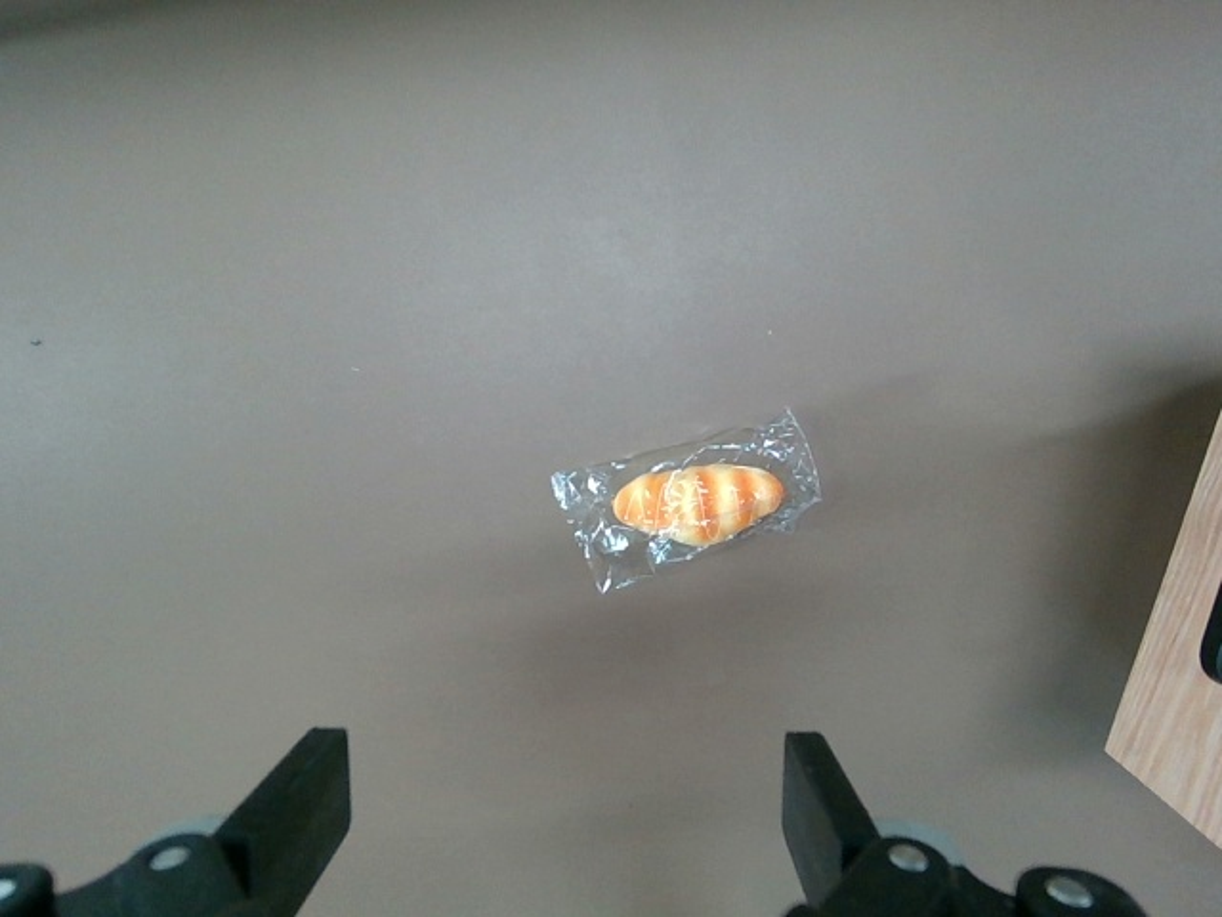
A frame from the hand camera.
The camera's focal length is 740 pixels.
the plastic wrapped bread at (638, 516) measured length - 199 millimeters
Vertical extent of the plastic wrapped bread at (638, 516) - 38 millimeters
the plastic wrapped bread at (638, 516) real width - 85 millimeters
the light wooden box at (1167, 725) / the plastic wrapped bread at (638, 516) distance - 351 millimeters
